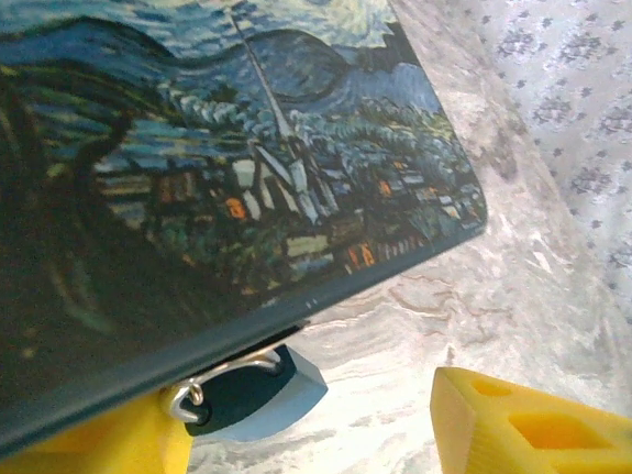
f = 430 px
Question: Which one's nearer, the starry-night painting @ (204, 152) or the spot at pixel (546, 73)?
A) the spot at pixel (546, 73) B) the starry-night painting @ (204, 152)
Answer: B)

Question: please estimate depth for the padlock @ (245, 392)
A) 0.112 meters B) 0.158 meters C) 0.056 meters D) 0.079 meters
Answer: D)

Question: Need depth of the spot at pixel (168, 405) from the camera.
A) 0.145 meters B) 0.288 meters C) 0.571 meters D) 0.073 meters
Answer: D)

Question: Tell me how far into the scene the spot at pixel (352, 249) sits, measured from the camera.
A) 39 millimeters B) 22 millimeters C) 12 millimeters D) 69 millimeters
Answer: D)

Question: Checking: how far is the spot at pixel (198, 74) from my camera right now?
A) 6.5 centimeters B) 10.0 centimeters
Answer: A)

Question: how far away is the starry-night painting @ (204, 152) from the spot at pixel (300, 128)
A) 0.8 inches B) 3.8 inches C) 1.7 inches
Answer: A)

